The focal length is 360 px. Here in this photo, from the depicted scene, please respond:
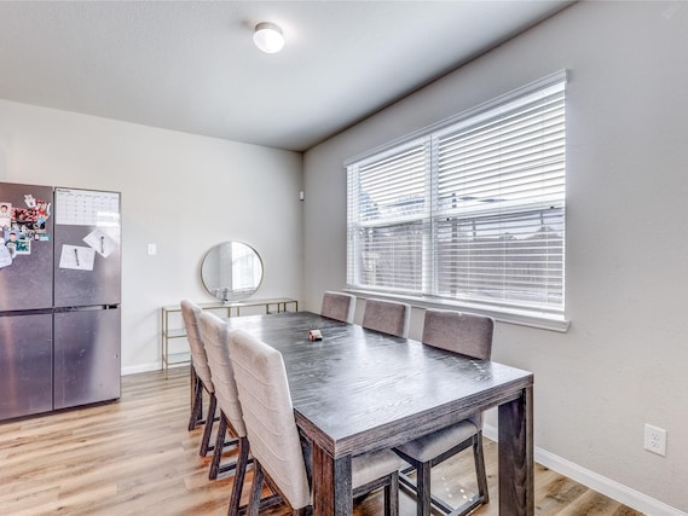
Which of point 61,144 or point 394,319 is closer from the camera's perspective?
point 394,319

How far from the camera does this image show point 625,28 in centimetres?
172

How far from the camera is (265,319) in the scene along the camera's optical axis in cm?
273

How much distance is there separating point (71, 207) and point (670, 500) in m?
4.14

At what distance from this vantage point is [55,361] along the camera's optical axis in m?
2.85

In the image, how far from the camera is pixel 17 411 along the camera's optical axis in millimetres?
2727

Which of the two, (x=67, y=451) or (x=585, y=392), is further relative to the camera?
(x=67, y=451)

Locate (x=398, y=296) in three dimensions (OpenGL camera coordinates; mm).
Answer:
(486, -342, -3158)

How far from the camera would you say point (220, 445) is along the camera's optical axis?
6.28 feet

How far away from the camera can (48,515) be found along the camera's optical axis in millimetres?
1736

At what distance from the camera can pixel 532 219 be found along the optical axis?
214 cm

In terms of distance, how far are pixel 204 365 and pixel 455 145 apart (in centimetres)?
225

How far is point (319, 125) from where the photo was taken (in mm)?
3781

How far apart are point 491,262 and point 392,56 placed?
1562mm

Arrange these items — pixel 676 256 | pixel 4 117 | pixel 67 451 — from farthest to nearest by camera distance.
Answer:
pixel 4 117, pixel 67 451, pixel 676 256

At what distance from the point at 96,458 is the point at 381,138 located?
3.21 m

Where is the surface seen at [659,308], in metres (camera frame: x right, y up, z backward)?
(1.47, -0.24, -1.61)

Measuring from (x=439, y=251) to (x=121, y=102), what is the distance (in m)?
3.07

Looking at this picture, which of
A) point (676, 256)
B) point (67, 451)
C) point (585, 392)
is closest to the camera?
point (676, 256)

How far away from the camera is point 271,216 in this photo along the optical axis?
4635 mm

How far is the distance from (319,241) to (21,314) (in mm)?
2802

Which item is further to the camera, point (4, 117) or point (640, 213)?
point (4, 117)

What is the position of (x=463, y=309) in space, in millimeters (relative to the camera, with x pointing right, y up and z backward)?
(861, -372, -2538)
